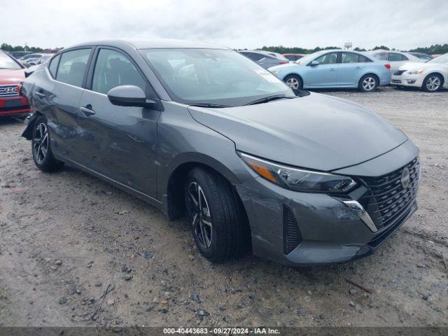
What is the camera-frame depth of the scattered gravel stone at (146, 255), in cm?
301.4
